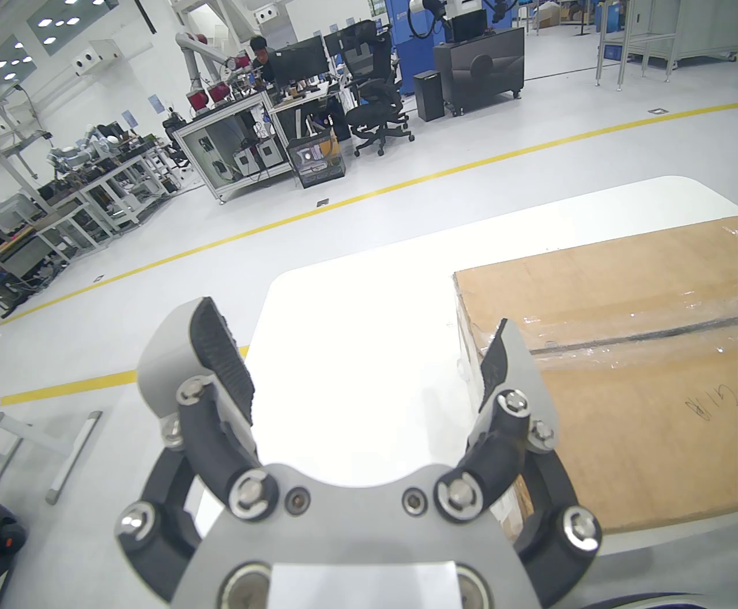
estimated depth of point column 299, row 417 = 1.4 feet
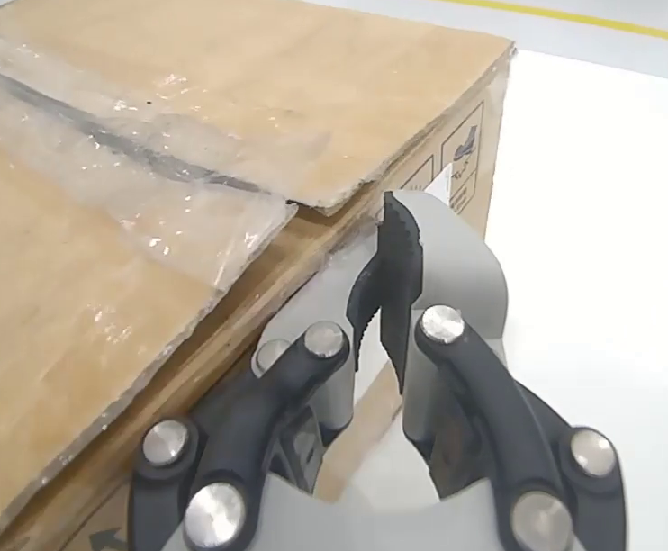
estimated depth of point column 386, row 6 = 6.8 feet
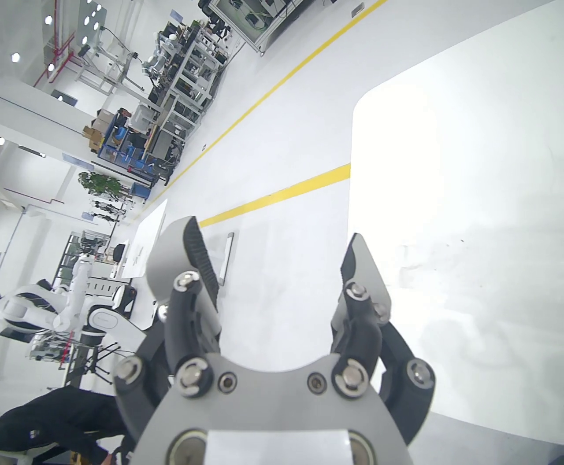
estimated depth of point column 261, row 51 = 9.6 feet
